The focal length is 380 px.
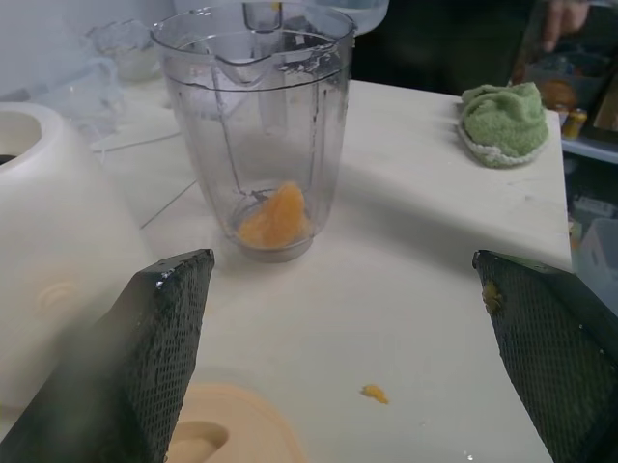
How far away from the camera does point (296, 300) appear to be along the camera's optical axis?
29.8cm

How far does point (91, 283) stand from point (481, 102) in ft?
1.583

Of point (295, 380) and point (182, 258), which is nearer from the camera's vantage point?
point (182, 258)

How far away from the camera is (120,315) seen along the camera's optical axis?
0.063 metres

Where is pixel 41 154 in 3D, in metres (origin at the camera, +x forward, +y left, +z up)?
(0.179, 0.129, 0.039)

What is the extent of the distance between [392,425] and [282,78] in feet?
0.696

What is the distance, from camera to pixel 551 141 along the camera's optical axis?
48.8 cm

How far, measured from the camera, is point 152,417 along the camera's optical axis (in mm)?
61

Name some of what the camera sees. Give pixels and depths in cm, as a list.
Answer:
- green cloth (503, 121): 44.1 cm
- orange scrap (373, 392): 24.1 cm

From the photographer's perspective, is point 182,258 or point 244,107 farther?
point 244,107

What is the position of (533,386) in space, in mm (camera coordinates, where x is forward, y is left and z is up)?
(74, -45, -31)

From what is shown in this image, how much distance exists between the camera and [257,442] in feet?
0.676

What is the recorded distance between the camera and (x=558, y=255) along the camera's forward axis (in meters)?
0.339

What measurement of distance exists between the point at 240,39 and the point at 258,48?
0.59 inches

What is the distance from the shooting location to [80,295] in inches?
8.04

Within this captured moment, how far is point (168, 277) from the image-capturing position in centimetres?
7.3

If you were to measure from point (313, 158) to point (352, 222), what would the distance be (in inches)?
4.50

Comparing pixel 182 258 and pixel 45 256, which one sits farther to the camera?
pixel 45 256
